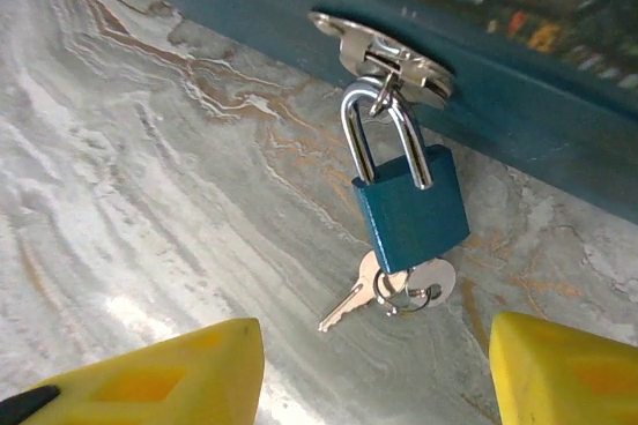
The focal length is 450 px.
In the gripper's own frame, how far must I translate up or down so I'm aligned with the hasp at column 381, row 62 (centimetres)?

up 5.5 centimetres

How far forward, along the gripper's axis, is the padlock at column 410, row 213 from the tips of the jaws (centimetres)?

approx. 2.3 centimetres

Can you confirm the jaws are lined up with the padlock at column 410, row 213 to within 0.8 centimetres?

no

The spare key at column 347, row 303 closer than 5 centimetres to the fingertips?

yes

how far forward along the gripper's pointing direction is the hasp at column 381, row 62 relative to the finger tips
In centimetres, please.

approx. 0.8 centimetres

